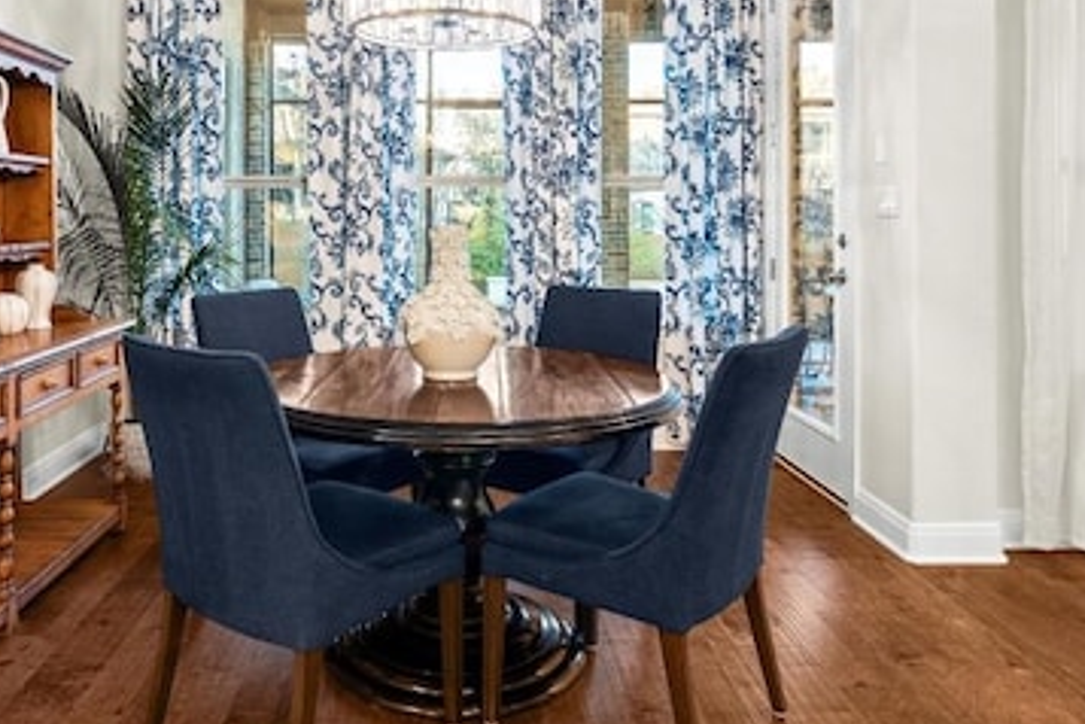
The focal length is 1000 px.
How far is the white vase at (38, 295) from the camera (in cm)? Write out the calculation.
Edges: (37, 261), (37, 330)
Actual span ≈ 23.5 cm
Span in pixels = 330 - 261 = 69 px
Distance = focal length · actual span / span in pixels = 1000 · 23.5 / 69 = 340.6 cm
